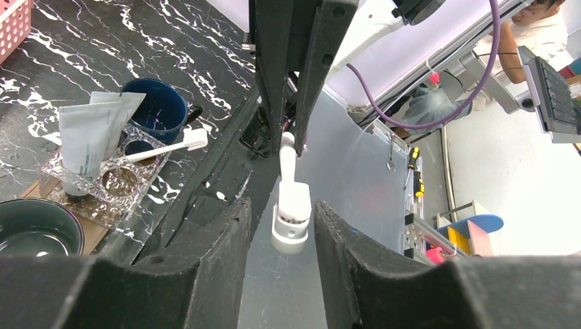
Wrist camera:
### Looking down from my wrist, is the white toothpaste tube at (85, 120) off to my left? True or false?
True.

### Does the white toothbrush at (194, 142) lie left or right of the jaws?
Left.

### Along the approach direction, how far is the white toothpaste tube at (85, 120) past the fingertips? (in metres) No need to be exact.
About 0.12 m.

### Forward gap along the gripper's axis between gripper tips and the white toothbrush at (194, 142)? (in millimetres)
About 174 mm.

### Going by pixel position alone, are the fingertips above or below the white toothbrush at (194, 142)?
Below.

